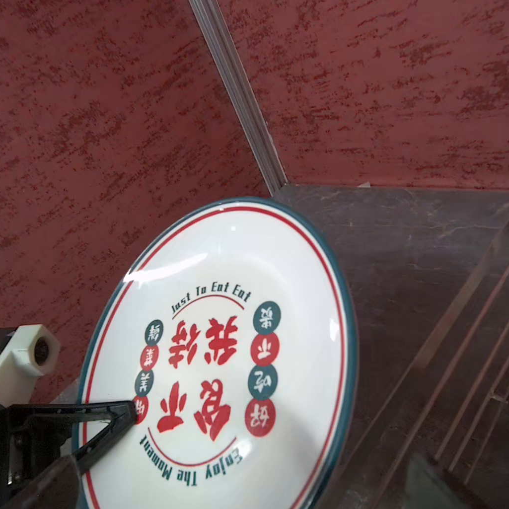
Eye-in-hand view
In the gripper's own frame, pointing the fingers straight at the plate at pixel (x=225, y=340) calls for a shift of 0.005m to the left and 0.030m down.
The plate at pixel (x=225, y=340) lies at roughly 0.201m from the camera.
